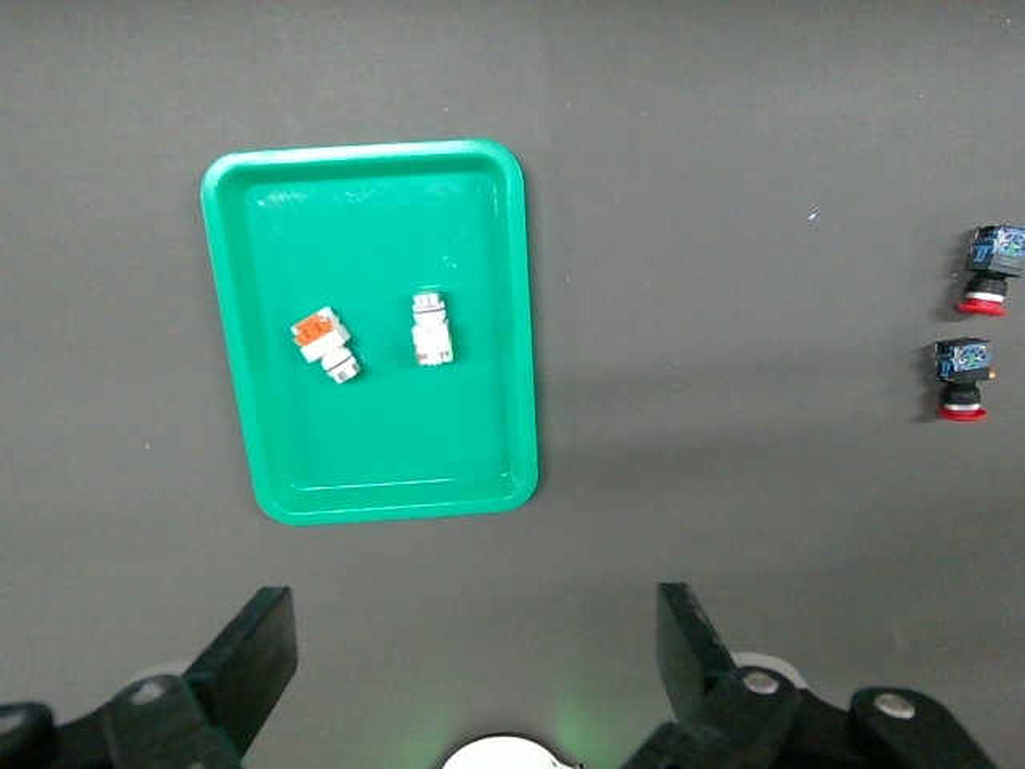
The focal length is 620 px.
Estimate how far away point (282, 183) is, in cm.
52.7
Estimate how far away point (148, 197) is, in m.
0.526
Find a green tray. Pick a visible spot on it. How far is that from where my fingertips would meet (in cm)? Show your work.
Where the fingertips would meet: pixel (478, 626), depth: about 16.4 cm
Green tray: pixel (346, 231), depth: about 54.0 cm
Forward = object depth - fingertip depth = 54.0 - 16.4 = 37.6 cm
Right of the fingertips: about -13.8 cm
Down from the fingertips: about -20.2 cm
Total distance = sqrt(forward^2 + right^2 + down^2) = sqrt(37.6^2 + (-13.8)^2 + (-20.2)^2) = 44.9 cm
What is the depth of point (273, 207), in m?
0.532
